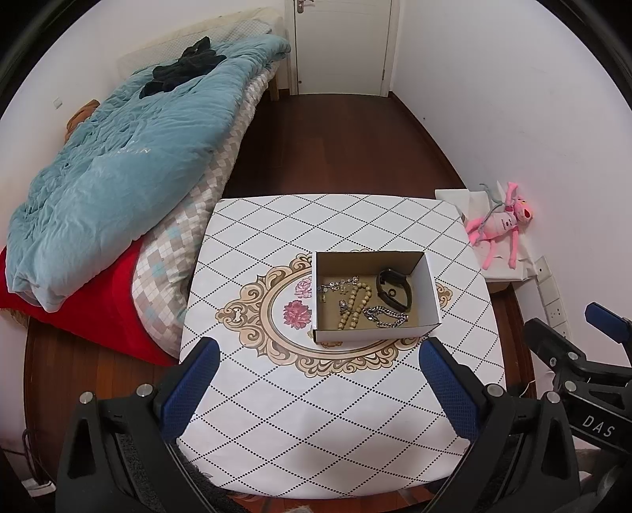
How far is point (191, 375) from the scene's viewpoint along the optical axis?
78 millimetres

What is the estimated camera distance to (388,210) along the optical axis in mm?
495

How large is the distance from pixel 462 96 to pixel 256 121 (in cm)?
141.8

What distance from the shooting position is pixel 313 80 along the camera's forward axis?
67.43 inches

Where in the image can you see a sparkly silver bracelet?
(337,284)

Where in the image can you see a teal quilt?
(118, 158)

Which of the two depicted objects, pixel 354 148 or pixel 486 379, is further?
pixel 354 148

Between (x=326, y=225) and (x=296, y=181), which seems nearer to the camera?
(x=326, y=225)

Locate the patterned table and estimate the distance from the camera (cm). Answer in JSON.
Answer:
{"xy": [316, 426], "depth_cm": 29.6}

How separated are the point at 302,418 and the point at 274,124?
1781mm

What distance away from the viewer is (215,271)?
0.42 m

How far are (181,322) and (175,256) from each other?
5.30 inches

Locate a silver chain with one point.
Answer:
(387,317)

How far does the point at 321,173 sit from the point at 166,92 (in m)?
1.02

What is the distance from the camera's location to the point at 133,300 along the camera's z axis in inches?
13.97

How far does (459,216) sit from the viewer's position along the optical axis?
0.49 metres

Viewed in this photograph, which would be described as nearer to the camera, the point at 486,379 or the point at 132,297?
the point at 486,379

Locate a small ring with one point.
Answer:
(390, 293)

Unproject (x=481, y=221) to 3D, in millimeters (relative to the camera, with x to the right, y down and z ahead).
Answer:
(638, -182, 779)

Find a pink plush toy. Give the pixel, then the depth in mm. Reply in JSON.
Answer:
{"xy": [501, 225], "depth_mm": 713}

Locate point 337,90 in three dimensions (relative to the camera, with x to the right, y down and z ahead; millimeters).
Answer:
(181, -1664, 1821)

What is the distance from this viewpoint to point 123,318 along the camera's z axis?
0.36m

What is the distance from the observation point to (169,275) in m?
0.41
